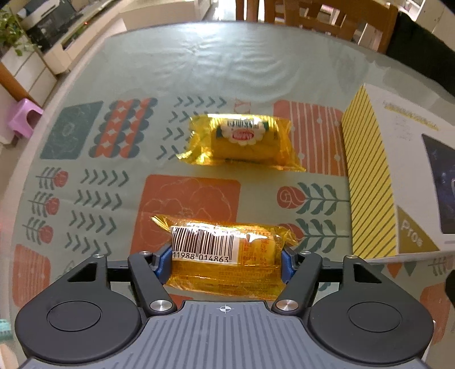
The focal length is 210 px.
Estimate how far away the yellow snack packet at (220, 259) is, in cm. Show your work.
Physical size ~ 4.4 cm
Opposite edges: (217, 294), (224, 222)
Apparent size = sqrt((224 - 217)**2 + (294 - 222)**2) = 72 px
Distance = focal length * physical size / apparent size = 210 * 4.4 / 72 = 12.8 cm
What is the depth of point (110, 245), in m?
0.20
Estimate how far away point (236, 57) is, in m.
0.28
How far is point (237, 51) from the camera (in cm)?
28.5
